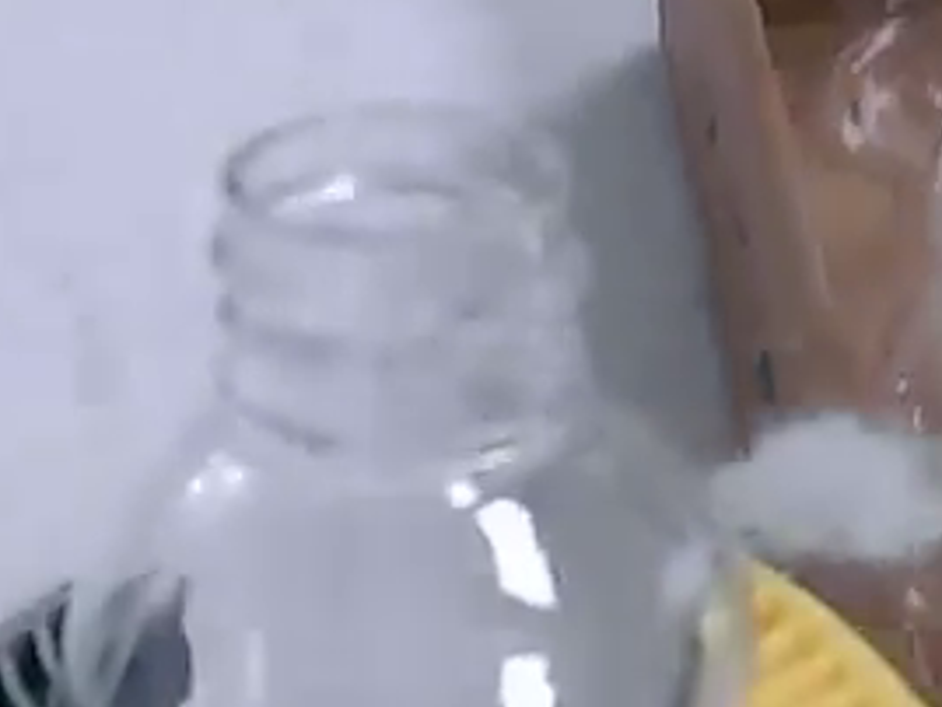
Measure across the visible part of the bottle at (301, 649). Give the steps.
Real size ≈ 5.3 cm
Edge pixels: (68, 649), (705, 649)
Size in the image = 705 − 68 = 637 px
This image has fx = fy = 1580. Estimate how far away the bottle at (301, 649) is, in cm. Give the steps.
Depth = focal length × real size / size in the image = 1580 × 5.3 / 637 = 13.1 cm
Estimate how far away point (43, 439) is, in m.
0.28
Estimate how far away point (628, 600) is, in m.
0.13
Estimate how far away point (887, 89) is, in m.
0.27
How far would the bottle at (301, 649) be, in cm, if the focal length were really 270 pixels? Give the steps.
Depth = focal length × real size / size in the image = 270 × 5.3 / 637 = 2.2 cm
